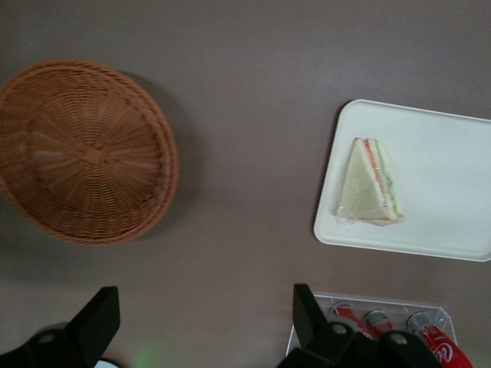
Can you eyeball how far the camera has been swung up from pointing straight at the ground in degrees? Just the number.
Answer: 15
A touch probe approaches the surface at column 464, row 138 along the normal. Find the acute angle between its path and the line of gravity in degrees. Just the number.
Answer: 0
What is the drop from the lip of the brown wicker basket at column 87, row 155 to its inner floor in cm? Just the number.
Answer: 5
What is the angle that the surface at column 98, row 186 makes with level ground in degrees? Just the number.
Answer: 5
